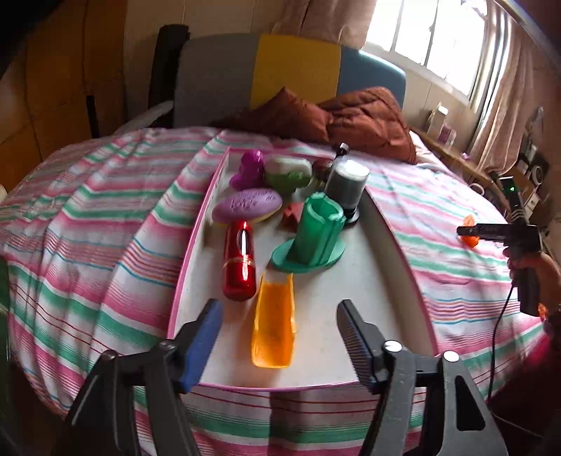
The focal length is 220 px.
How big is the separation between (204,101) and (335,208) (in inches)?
38.00

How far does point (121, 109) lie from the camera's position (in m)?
0.878

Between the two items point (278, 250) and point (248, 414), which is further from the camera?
point (278, 250)

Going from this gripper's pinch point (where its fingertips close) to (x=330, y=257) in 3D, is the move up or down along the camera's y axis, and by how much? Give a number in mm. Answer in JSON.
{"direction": "up", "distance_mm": 23}

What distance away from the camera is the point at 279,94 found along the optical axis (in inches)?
14.36

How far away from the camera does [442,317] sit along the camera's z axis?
6.73 inches

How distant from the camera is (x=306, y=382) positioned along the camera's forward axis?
12.5 centimetres

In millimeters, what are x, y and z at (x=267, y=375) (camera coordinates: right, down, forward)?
(-8, 88, 126)

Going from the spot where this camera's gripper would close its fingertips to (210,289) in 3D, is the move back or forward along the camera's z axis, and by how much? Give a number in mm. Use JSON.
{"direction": "forward", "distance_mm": 35}

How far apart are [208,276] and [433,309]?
0.227 metres

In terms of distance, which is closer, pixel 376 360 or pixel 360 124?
pixel 376 360

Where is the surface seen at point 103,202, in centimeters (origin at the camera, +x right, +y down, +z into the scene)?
(-25.4, -6.1, 23.1)

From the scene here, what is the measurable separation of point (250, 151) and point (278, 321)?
0.676 ft

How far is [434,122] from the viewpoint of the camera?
0.836m

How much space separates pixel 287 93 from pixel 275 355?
0.451 m

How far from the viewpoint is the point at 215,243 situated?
0.654ft

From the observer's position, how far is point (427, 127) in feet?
3.278

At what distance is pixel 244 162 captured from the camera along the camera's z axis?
250 millimetres

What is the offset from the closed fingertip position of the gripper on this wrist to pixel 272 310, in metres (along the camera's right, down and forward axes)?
(-0.004, 0.009, 0.010)

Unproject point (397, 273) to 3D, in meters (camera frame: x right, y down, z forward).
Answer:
(0.115, 0.027, 0.186)

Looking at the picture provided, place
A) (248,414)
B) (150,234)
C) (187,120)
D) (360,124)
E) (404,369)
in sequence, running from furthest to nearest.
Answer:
(187,120), (360,124), (150,234), (248,414), (404,369)

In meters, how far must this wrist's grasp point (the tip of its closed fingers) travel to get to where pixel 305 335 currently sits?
0.043

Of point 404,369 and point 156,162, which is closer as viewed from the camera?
point 404,369

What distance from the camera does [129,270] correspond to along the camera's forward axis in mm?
162

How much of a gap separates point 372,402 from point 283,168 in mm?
237

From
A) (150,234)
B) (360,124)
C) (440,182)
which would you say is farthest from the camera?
(440,182)

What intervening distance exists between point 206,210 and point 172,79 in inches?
40.33
